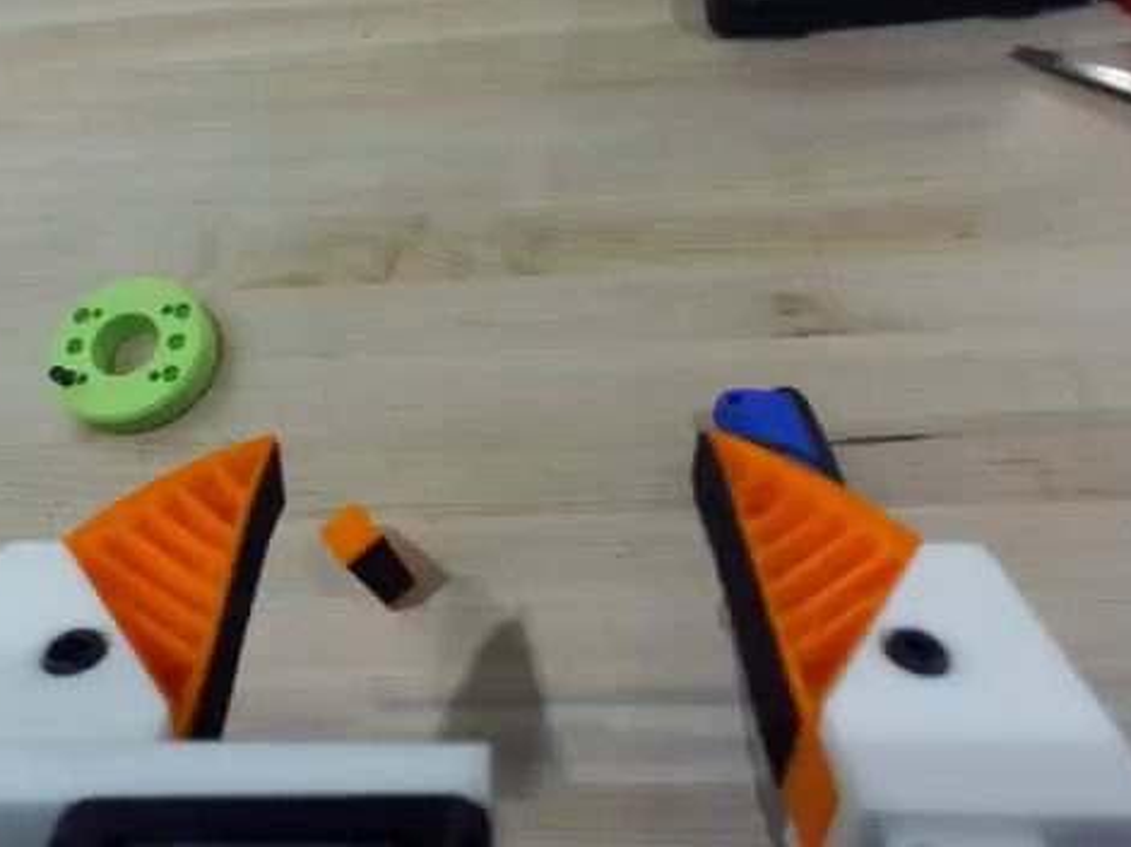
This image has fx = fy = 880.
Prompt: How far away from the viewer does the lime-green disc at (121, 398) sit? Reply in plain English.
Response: From the viewpoint of this photo, the lime-green disc at (121, 398) is 0.458 metres away.

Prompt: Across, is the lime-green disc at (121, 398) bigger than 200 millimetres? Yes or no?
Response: no

